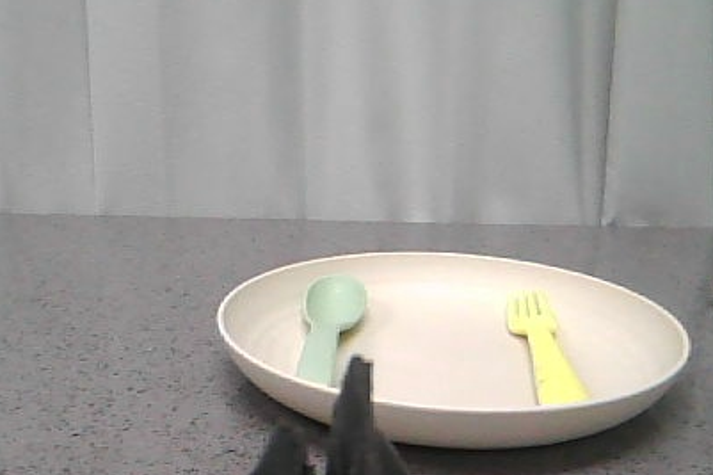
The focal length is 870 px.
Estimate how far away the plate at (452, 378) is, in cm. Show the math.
Real size ≈ 20.8 cm
Opposite edges: (228, 350), (688, 350)
Size in pixels = 688 - 228 = 460 px
Distance from the camera = focal length · real size / size in pixels = 870 · 20.8 / 460 = 39.3 cm
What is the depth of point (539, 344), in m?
0.45
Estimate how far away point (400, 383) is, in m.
0.42
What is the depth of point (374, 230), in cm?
75.3
